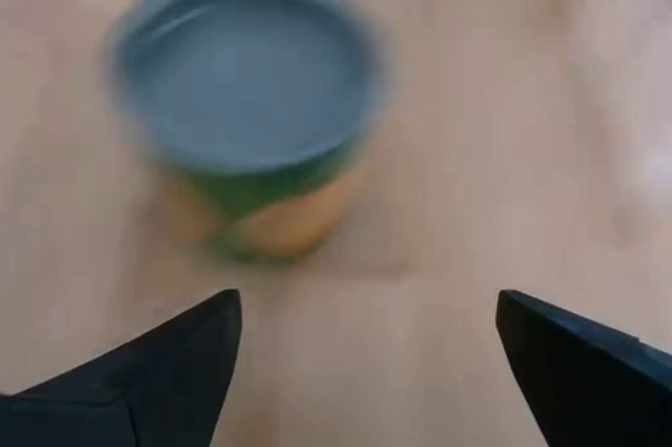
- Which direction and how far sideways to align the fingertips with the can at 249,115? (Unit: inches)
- About 1.3 inches left, I think.
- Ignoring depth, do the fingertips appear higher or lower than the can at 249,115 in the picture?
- In the picture, the fingertips appear lower than the can at 249,115.
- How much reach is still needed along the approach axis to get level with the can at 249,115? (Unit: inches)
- 0.4 inches or so.
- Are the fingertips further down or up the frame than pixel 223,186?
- In the frame, the fingertips appear further down.
